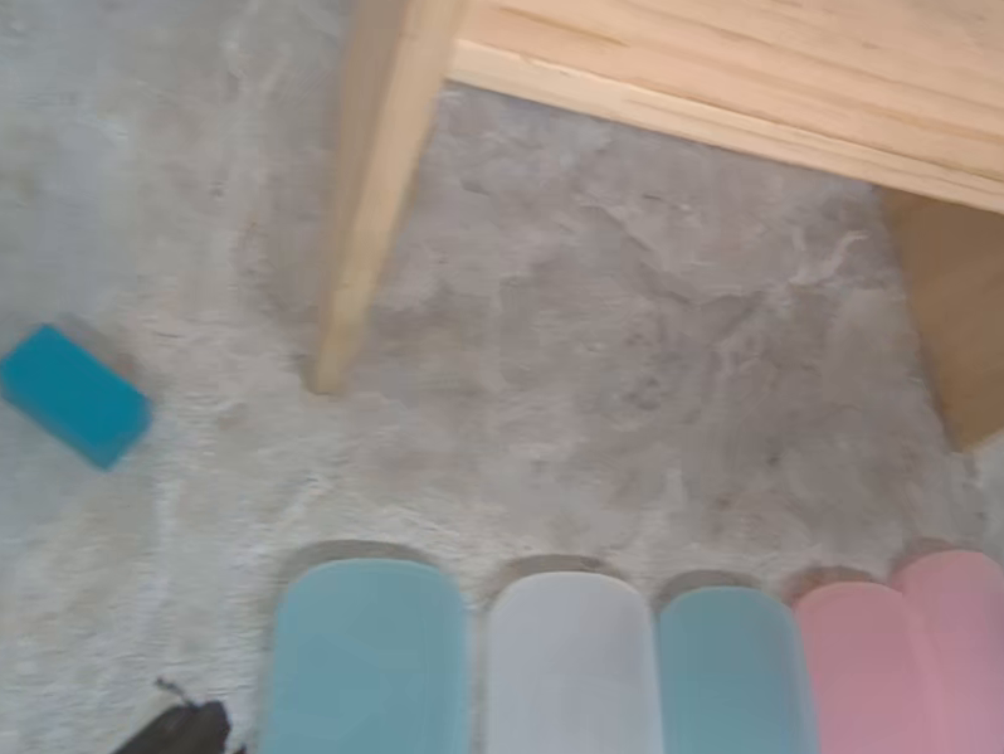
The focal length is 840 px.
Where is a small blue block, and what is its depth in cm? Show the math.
Pixel: (61, 385)
Opposite edges: (13, 350), (133, 441)
Size in pixels = sqrt((133 - 13)^2 + (441 - 350)^2) = 151 px
Physical size: about 5.4 cm
Depth = focal length * physical size / size in pixels = 840 * 5.4 / 151 = 30.0 cm
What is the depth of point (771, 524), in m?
0.436
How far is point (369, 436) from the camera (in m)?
0.373
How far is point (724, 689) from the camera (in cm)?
36.9
